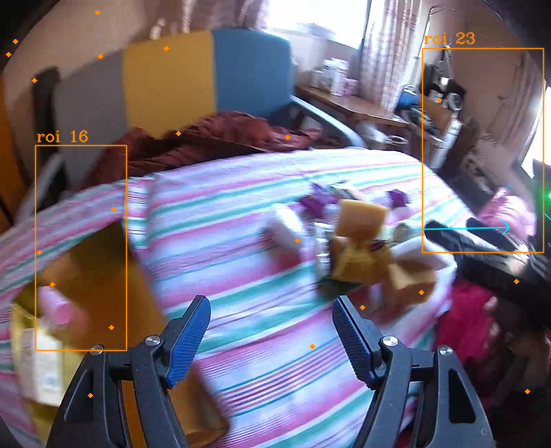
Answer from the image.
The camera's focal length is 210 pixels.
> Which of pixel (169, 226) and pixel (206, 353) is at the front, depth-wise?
Pixel (206, 353)
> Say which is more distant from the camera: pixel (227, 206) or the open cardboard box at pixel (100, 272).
Pixel (227, 206)
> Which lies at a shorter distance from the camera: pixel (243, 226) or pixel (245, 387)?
Pixel (245, 387)
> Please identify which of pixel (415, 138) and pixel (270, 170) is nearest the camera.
Pixel (270, 170)
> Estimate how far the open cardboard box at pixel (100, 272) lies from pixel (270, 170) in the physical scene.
About 365 mm
